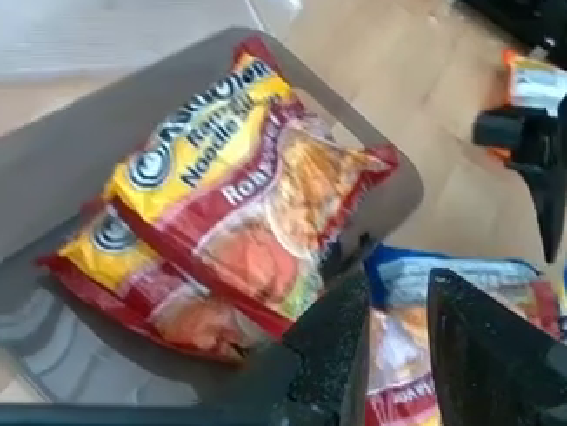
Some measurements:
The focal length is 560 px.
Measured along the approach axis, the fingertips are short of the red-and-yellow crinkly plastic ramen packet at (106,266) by 5.3 in.
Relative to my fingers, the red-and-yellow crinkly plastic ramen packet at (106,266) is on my left.
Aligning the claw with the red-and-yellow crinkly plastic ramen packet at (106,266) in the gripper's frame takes 4.7 in left and 2.6 in down.
